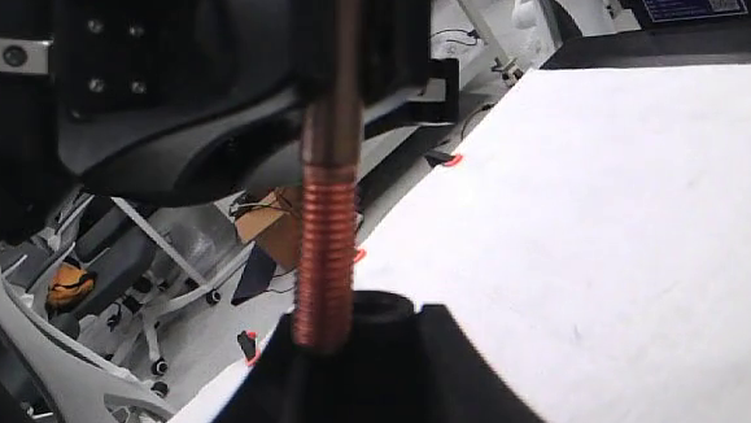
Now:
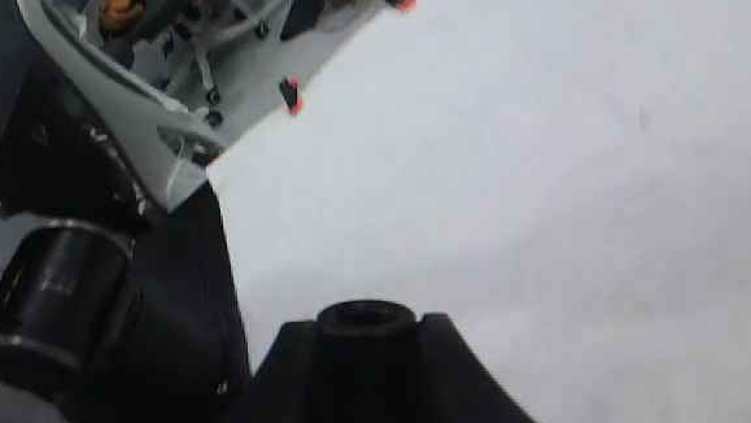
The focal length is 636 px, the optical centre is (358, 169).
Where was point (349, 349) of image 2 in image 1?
moved
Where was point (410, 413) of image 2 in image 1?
on the gripper
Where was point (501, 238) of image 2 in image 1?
hidden
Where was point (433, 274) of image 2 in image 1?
out of view
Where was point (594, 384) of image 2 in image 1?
out of view
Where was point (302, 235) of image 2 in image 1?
out of view
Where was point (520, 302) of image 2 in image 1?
out of view
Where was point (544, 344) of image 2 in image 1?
out of view
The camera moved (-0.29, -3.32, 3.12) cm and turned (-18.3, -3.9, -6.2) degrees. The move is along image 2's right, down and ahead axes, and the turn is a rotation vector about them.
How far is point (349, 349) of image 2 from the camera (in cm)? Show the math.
Same point in image 1: it moved, so can't triangulate
Estimated depth ≈ 10.3 cm
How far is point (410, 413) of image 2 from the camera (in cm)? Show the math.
Same point in image 1: it moves with the camera, so can't triangulate
Estimated depth ≈ 10.2 cm
